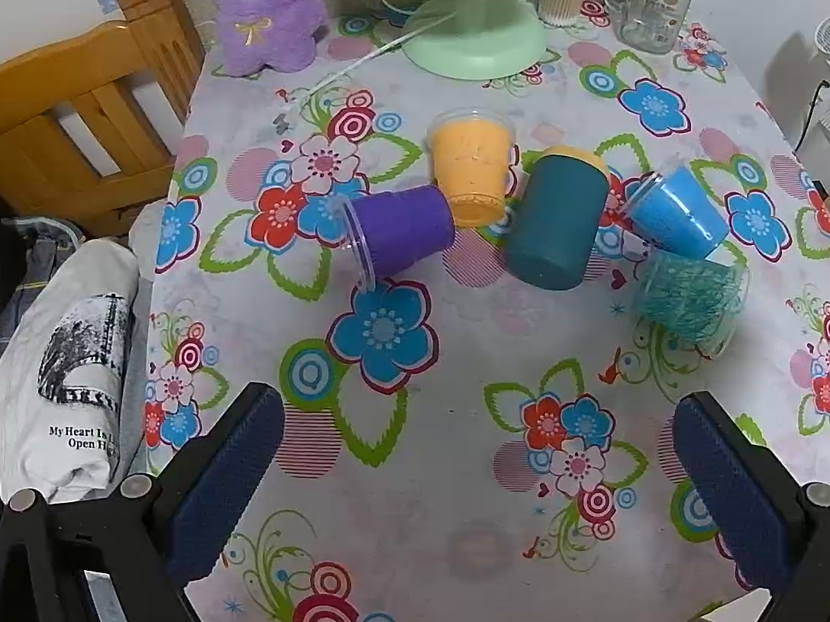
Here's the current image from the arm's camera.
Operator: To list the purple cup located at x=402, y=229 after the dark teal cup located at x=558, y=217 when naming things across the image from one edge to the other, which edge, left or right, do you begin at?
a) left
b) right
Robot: b
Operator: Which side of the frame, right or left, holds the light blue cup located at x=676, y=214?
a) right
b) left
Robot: a
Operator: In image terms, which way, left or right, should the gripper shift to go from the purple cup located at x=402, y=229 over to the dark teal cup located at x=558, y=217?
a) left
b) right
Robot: b
